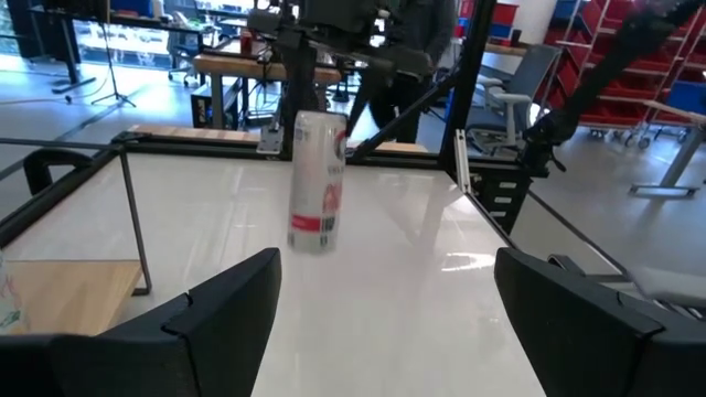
**Left or right of the gripper: the white can located at [320, 126]? Reply in plain English.**
Left!

**How far ahead of the fingertips, along the gripper's axis, is the white can located at [320, 126]? No need to be exact. Reply in plain English.**
0.23 m forward.

